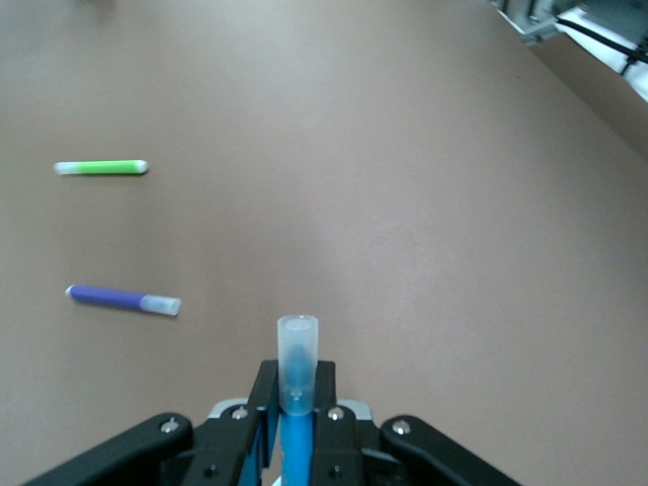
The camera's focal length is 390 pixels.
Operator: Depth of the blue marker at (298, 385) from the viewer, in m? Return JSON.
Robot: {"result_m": 0.143}
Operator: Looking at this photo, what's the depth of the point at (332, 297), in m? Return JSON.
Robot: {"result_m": 0.348}
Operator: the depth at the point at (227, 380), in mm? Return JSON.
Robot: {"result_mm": 335}
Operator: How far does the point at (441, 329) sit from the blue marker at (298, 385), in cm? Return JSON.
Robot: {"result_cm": 20.1}
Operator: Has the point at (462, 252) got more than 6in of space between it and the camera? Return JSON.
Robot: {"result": true}
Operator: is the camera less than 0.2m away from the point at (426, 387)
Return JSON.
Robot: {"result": false}
